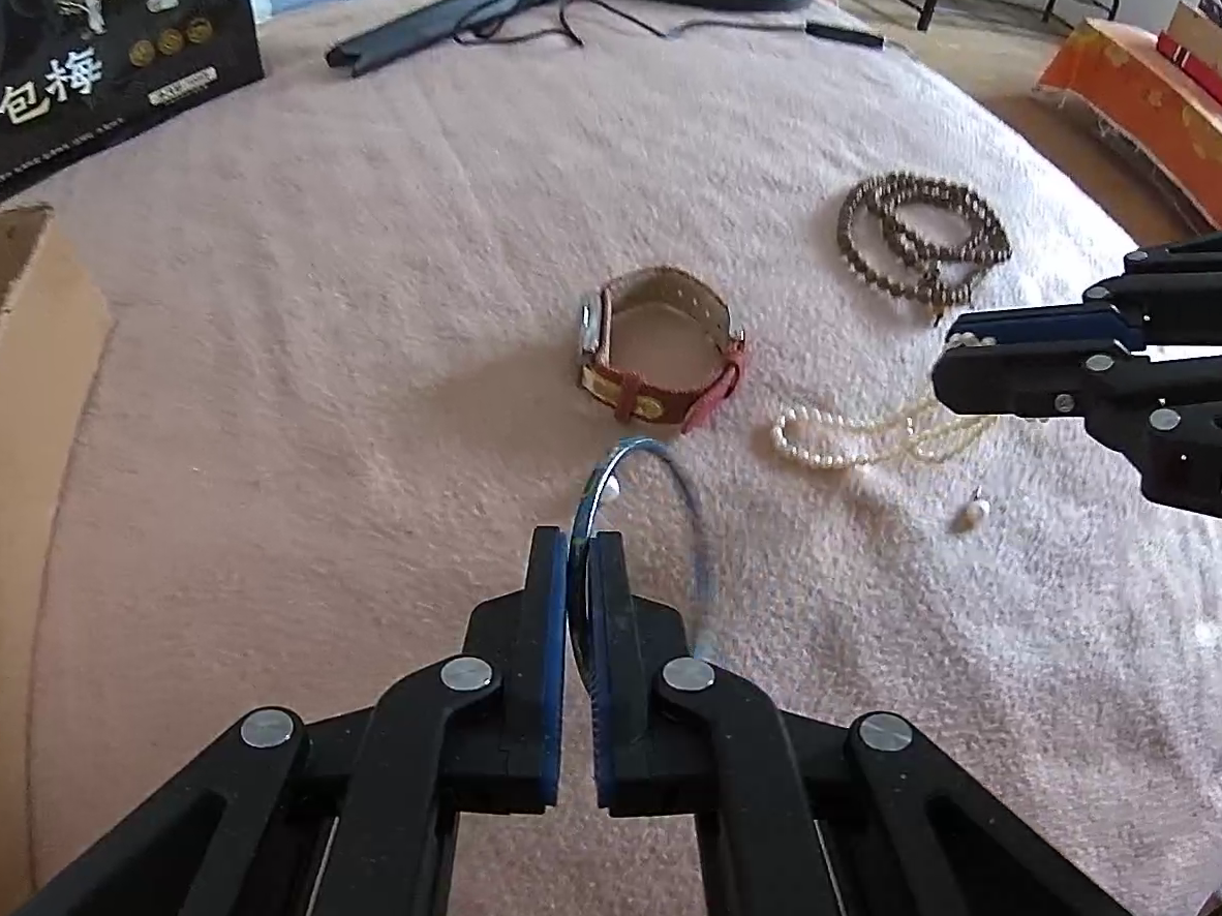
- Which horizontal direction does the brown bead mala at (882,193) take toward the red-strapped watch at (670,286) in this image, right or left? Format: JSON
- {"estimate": "left"}
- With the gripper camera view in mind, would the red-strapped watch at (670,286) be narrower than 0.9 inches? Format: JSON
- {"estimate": false}
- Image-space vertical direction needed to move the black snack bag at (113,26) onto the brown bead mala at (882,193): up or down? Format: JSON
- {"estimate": "down"}
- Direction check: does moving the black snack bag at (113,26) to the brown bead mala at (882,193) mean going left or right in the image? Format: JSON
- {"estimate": "right"}
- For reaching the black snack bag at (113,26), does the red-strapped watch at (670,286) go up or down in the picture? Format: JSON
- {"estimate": "up"}
